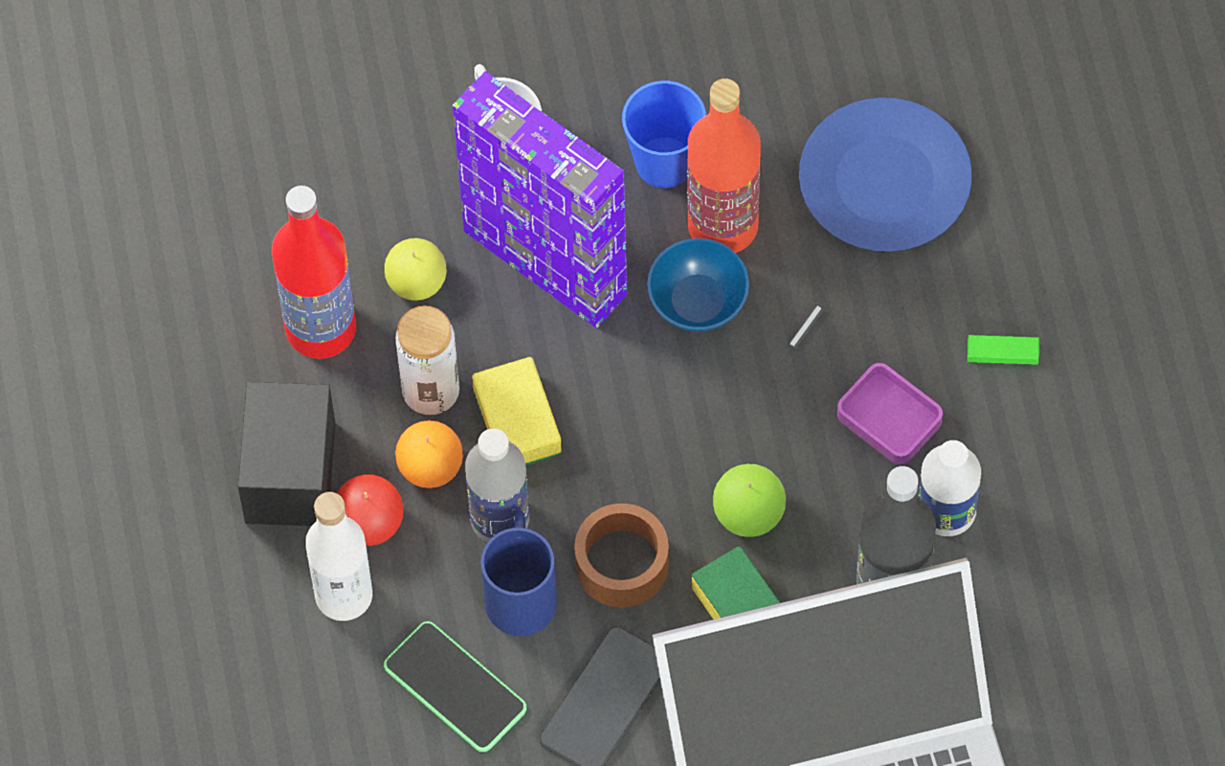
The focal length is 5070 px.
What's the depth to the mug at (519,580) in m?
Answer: Roughly 5.30 m.
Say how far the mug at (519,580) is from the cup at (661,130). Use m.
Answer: Roughly 0.54 m.
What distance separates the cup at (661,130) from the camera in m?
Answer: Roughly 5.50 m.
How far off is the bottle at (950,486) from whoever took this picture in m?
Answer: Roughly 5.22 m.
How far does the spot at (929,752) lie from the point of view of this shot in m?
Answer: Roughly 5.20 m.
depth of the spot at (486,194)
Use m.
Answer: Roughly 5.34 m.
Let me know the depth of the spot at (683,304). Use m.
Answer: Roughly 5.43 m.
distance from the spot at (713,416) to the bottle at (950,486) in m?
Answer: Roughly 0.30 m.
